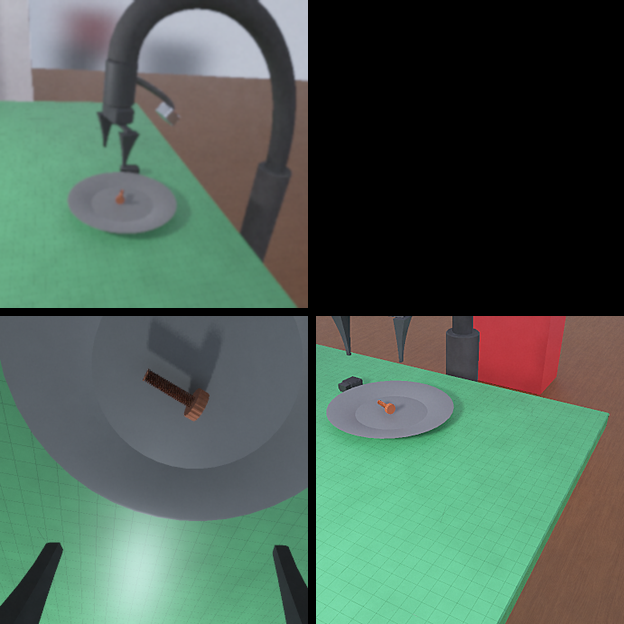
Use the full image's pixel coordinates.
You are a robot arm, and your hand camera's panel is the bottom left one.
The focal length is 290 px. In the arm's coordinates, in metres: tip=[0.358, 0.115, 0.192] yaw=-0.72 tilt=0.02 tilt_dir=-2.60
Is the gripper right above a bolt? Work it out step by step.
Bolt: at (191, 402)
Where the gripper would land: (178, 419)
Error right in the picture ≈ 0.008 m
Error up in the picture ≈ 0.018 m
Picture right, in the arm's axes = (cos(yaw), sin(yaw)) = (cos(-0.72), sin(-0.72)) = (0.752, -0.659)
Picture up, in the arm's axes = (-sin(yaw), cos(yaw)) = (0.659, 0.752)
Move = error right × picture right + error up × picture up = 0.008 × (0.752, -0.659) + 0.018 × (0.659, 0.752) = (0.018, 0.008) m
Target = tip + move = (0.358, 0.115) + (0.018, 0.008) = (0.376, 0.123) m
Length of the move = √(0.018² + 0.008²) = 0.01970 m
Lined up (within 0.02 m)? 0.01970 < 0.02, so yes
